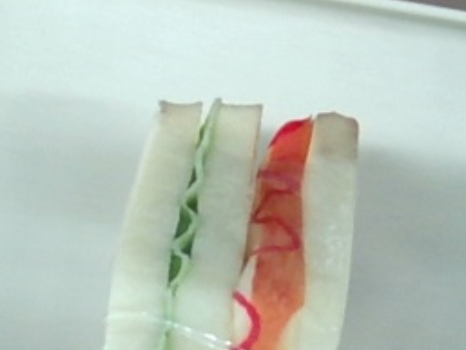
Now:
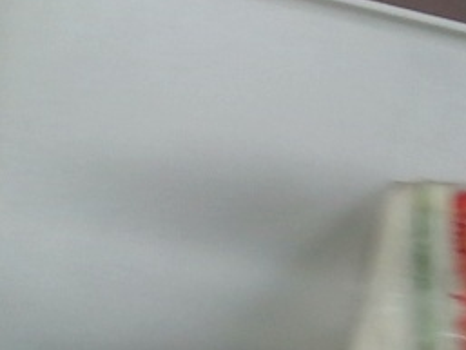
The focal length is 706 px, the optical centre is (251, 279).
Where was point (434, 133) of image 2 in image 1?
out of view
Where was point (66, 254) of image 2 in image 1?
[48, 333]
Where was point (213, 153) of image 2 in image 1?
hidden
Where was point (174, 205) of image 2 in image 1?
hidden
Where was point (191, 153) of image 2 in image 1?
hidden
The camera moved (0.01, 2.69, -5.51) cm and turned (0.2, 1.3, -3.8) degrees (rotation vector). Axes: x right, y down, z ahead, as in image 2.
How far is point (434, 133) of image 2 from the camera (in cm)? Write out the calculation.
In image 1: out of view, so can't triangulate
Depth ≈ 30.5 cm
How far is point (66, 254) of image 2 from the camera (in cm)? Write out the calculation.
In image 1: (48, 333)
Lens distortion: small
Corrected for the turn = (48, 333) rotated by (-0.2, -1.3, 3.8) degrees = (27, 322)
Parallax in y = 322 - 254 = 68 px
Pixels from centre = 322 - 279 = 43 px
Depth = (focal length · move down - pixels from centre · move ahead) / parallax = (706 · 2.69 - 43 · (-5.51)) / 68 = (1899.14 - (-236.93)) / 68 = 2136.07 / 68 = 31.4 cm
